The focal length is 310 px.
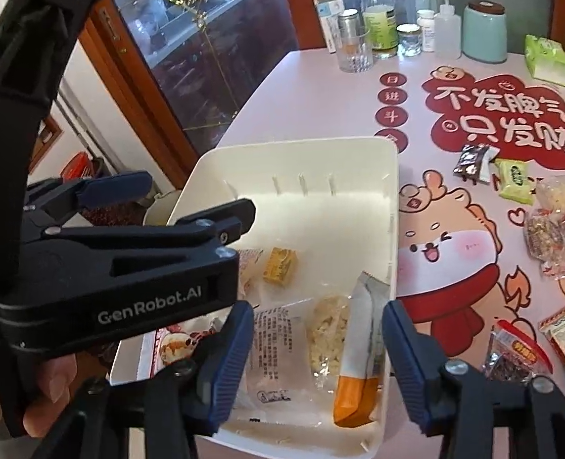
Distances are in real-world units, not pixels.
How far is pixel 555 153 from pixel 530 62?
0.970 feet

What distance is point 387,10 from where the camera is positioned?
1.653ft

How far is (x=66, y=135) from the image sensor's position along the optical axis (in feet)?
3.73

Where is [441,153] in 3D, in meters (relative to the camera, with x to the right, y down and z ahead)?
(0.223, -0.108, 0.386)

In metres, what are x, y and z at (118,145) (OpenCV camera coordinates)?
(-0.781, -0.386, 1.272)

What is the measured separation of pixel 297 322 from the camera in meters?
0.27

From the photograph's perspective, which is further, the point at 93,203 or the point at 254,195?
the point at 254,195

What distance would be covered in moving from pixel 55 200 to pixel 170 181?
1344 millimetres

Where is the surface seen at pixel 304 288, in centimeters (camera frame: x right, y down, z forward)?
(2.4, 6.4, 33.1)

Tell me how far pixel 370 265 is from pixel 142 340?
9.77 inches

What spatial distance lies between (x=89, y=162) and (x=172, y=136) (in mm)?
380

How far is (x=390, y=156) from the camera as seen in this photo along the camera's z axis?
310mm

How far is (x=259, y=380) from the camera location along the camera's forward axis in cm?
23.4

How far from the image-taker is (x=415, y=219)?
339mm

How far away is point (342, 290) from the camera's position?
317 mm

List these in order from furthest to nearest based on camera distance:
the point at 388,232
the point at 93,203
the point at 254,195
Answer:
the point at 254,195 > the point at 388,232 > the point at 93,203

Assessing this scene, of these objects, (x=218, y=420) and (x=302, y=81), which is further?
(x=302, y=81)

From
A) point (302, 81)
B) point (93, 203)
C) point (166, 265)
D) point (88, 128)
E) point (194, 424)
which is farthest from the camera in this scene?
point (88, 128)

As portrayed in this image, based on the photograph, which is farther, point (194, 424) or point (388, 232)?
point (388, 232)

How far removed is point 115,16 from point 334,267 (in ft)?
3.60

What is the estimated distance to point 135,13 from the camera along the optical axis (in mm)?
767

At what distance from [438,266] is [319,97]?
404mm

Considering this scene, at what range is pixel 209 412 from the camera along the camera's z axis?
0.210ft
